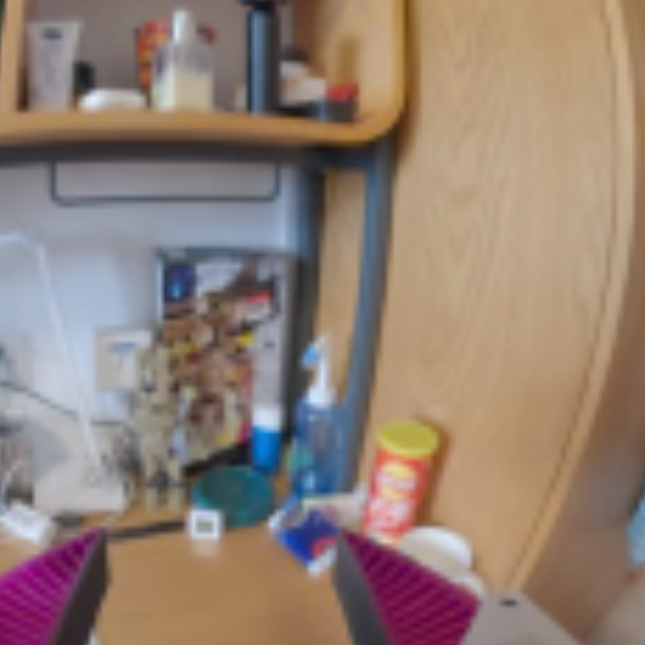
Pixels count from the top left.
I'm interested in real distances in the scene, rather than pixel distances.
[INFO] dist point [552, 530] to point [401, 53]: 54.9 cm
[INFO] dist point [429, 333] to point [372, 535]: 25.8 cm
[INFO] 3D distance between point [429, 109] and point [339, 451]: 50.2 cm
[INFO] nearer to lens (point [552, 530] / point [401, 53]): point [552, 530]
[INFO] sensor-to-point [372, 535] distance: 56.9 cm
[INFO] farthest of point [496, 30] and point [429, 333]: point [429, 333]
